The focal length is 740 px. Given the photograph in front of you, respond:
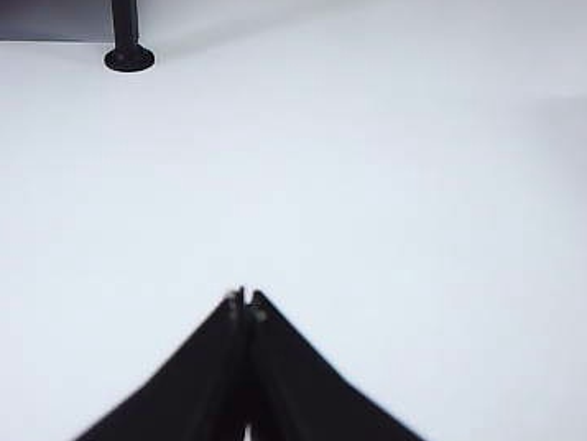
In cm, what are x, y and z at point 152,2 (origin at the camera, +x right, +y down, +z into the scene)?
(-9.7, -15.0, 50.0)

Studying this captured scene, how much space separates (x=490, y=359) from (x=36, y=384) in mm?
156

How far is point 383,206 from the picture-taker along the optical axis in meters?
0.33

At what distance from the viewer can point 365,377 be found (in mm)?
261

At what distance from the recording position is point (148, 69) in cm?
42.4

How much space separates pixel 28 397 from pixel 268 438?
172mm

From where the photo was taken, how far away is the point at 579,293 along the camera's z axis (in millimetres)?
298

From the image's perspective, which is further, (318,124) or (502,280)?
(318,124)

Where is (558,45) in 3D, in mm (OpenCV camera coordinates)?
(164, -109, 470)

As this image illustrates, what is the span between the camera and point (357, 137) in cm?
37.7

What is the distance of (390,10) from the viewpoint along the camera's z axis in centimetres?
50.3

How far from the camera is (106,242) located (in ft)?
1.00

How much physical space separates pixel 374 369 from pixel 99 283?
109mm

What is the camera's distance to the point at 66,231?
310 mm

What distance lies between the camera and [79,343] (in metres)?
0.27

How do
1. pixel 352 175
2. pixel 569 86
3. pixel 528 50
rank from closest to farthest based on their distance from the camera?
pixel 352 175 → pixel 569 86 → pixel 528 50

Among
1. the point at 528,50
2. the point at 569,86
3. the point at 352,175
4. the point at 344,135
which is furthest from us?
the point at 528,50

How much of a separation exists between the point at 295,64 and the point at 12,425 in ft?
0.88

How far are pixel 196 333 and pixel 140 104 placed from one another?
0.986 ft

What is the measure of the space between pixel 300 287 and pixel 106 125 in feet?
0.48

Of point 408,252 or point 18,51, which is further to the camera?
point 18,51

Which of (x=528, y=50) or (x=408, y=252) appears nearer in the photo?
(x=408, y=252)

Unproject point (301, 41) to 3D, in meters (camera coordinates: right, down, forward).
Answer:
(0.005, -0.112, 0.461)
